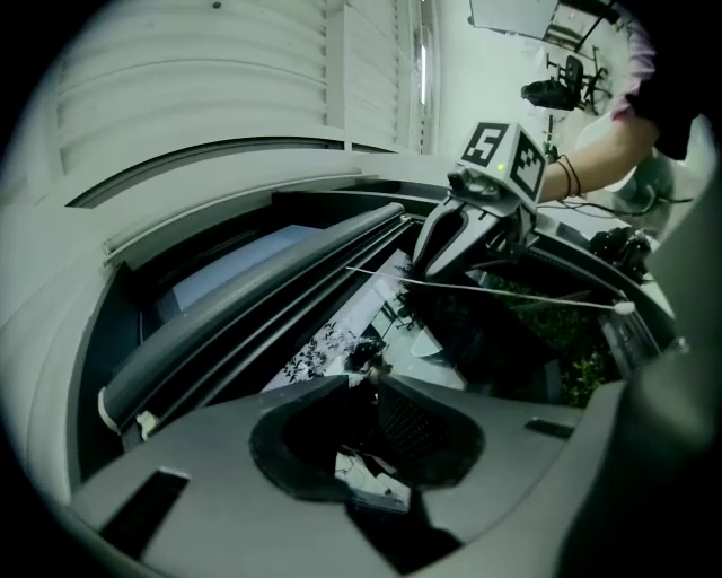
Along the camera's viewing axis, the long dark bar seen at (x=261, y=295) is 183 mm out.
The distance between the lens and the spot at (x=336, y=158) is 1050 mm.
Out of the spot at (x=213, y=225) and the spot at (x=295, y=256), closest to the camera is the spot at (x=295, y=256).
The spot at (x=384, y=246) lies at roughly 346 mm from the camera.
The distance separating the spot at (x=295, y=256) and the long dark bar seen at (x=261, y=295) is roughly 79 mm.
